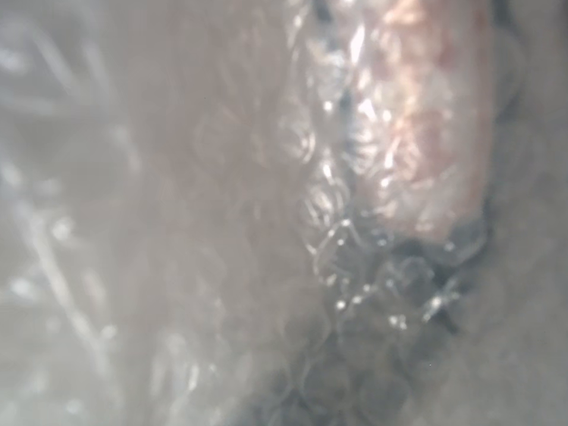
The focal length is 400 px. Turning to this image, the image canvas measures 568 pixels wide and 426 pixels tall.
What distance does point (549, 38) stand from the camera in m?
0.077

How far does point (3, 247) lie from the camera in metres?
0.073

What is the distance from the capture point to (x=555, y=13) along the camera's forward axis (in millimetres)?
76

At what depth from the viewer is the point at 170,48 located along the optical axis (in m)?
0.067

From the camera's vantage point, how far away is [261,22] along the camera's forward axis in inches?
2.56

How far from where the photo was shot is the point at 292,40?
0.214ft

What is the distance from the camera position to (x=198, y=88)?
68 millimetres
